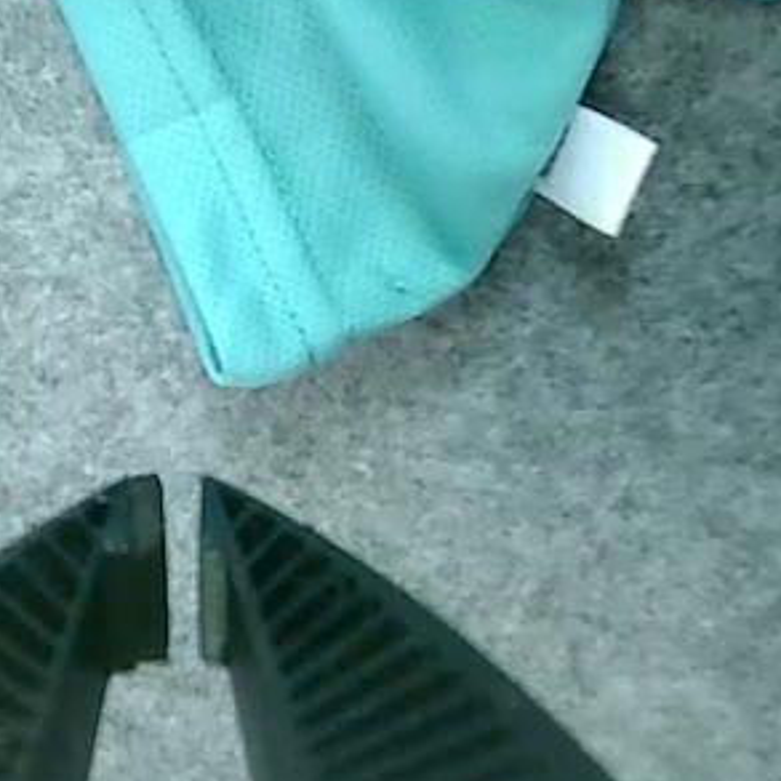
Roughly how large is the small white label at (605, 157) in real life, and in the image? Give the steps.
Real size ≈ 1.4 cm
Endpoints: (573, 216), (624, 123)
Size in pixels = sqrt((624 - 573)^2 + (216 - 123)^2) = 106 px
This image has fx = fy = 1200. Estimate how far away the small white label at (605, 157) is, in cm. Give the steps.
Depth = focal length * real size / size in pixels = 1200 * 1.4 / 106 = 15.8 cm
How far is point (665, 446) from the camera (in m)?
0.179
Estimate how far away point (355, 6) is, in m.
0.158
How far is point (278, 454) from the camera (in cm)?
18.9
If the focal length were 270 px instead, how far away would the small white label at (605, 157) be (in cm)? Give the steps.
Depth = focal length * real size / size in pixels = 270 * 1.4 / 106 = 3.6 cm
